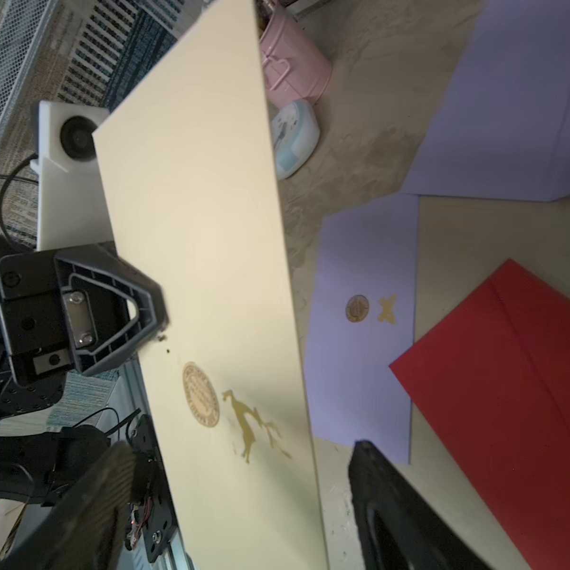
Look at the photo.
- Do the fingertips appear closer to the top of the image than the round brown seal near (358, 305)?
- No.
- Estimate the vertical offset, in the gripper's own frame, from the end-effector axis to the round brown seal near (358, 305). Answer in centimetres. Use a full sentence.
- The up/down offset of the round brown seal near (358, 305) from the tool axis, in the gripper's own frame, is 6.6 centimetres down.
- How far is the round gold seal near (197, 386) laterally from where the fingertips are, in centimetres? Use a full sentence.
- The lateral offset of the round gold seal near (197, 386) from the gripper fingertips is 1.9 centimetres left.
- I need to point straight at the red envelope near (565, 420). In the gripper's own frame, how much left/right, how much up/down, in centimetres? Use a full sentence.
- Aligning the claw with the red envelope near (565, 420) in the end effector's frame takes 17.8 centimetres right and 5.5 centimetres down.
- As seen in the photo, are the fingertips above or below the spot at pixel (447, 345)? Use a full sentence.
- The fingertips appear below the spot at pixel (447, 345) in the photo.
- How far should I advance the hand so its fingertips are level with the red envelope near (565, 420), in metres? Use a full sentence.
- Projected onto the approach axis, the distance from the fingertips to the red envelope near (565, 420) comes to 0.066 metres.
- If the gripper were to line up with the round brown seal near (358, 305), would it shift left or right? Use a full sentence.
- The lateral correction needed for the round brown seal near (358, 305) is to the right.
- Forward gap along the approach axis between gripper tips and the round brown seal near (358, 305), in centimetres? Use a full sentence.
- Only counting the approach direction, the round brown seal near (358, 305) is forward of the fingertip plane by 20.1 centimetres.
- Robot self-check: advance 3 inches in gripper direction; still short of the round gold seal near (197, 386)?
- no
